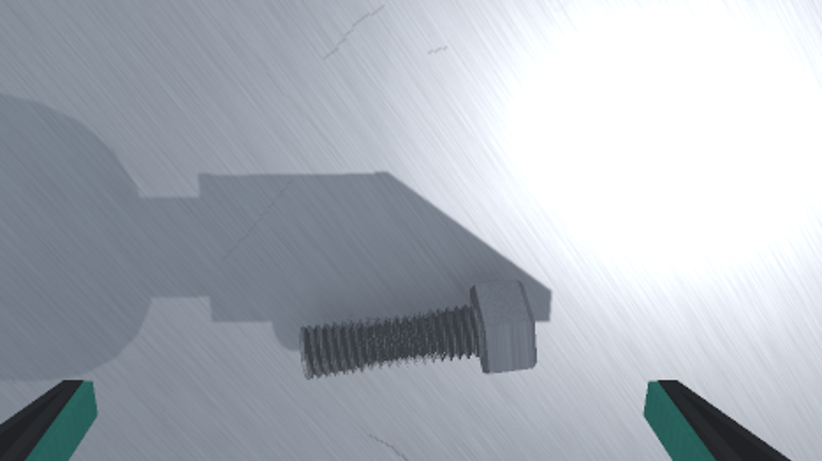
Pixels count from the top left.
how much sideways and how much vertical for the gripper to target the bolt located at column 449, row 333
I need it in cm. Answer: right 1.4 and up 0.3
With depth held fixed, what translation aligns the gripper with the point at column 219, row 152? I need it in cm. Answer: left 2.7 and up 3.3
Is the bolt located at column 449, row 333 still farther away than 3 centimetres along the line the tool tip is pointing? Answer: No.
Which direction, left or right, aligns the end effector with the point at column 743, row 379? Answer: right
Please estimate how far the point at column 219, row 152 lies ahead of the gripper tips along its pointing axis. I need it in cm. Answer: 2.6
how far away is the point at column 743, row 379 from the camera in this shot
I need it in cm. Answer: 13.3
